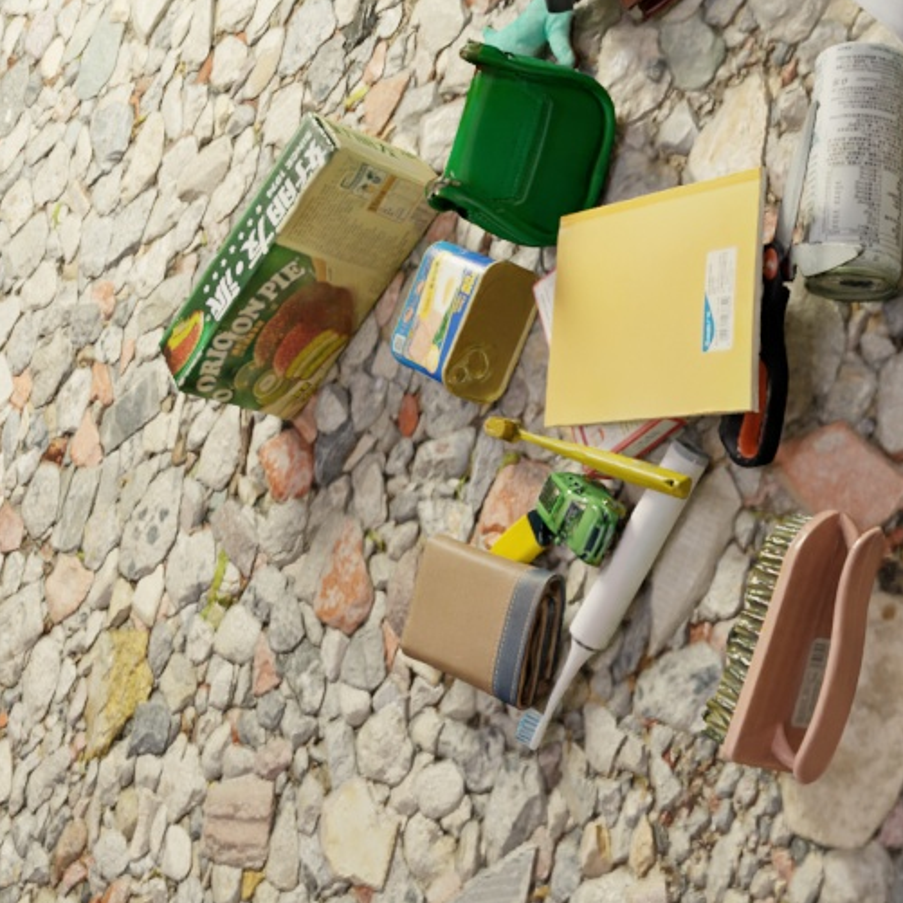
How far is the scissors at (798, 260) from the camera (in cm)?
97.4
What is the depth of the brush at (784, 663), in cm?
90.4
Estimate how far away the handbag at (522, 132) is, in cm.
114.8
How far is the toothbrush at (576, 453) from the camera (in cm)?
105.6
